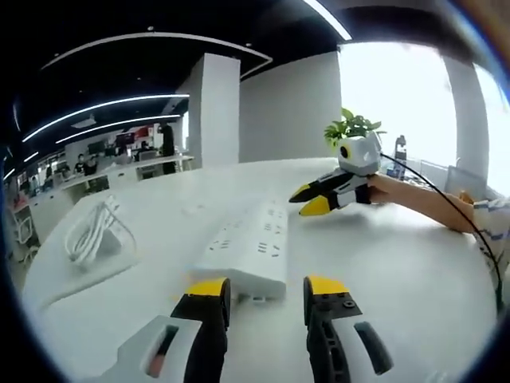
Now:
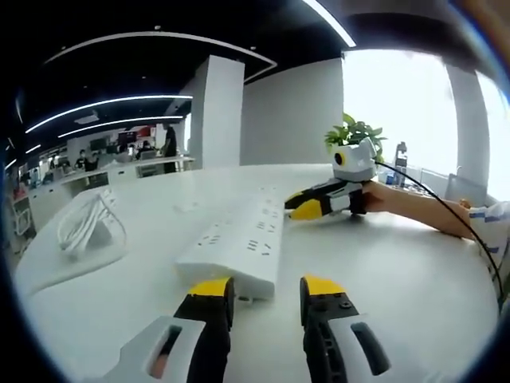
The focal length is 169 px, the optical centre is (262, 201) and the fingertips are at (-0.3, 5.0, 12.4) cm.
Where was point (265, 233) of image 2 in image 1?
[273, 234]
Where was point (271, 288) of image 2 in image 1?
[283, 288]
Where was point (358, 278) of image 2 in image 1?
[363, 275]
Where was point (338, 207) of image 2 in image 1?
[345, 202]
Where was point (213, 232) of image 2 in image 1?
[223, 236]
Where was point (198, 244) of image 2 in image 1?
[210, 249]
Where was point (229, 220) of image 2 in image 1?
[237, 223]
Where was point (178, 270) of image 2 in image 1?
[191, 277]
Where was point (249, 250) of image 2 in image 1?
[259, 252]
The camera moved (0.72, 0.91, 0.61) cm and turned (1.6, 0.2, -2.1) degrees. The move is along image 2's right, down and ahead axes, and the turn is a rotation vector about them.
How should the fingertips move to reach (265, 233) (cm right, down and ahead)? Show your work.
In image 1: (273, 234)
Lens distortion: small
Corrected for the turn = (273, 234) rotated by (-1.6, -0.2, 2.1) degrees = (271, 239)
Parallax in x = 271 - 265 = 6 px, too small to triangulate
Depth by eye ~ 18.4 cm
Right of the camera = (x - centre x) * depth / focal length = (265 - 262) * 18.4 / 169 = 0.3 cm
Down from the camera = (y - centre y) * depth / focal length = (233 - 201) * 18.4 / 169 = 3.5 cm
From the fingertips = (right, down, depth) - fingertips = (0.3, 3.5, 18.4) - (-0.3, 5.0, 12.4) = (0.6, -1.5, 6.0) cm
Would the fingertips close on that exact spot? no
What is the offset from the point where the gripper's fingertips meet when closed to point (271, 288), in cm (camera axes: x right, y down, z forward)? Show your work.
In image 1: (283, 288)
Lens distortion: small
Corrected for the turn = (283, 288) rotated by (-1.6, -0.2, 2.1) degrees = (279, 295)
Parallax in x = 279 - 271 = 8 px, too small to triangulate
Depth by eye ~ 12.2 cm
Right of the camera ~ 0.7 cm
Down from the camera ~ 6.9 cm
From the fingertips = (right, down, depth) - fingertips = (0.7, 6.9, 12.2) - (-0.3, 5.0, 12.4) = (1.0, 1.9, -0.2) cm
Would the fingertips close on that exact spot? no
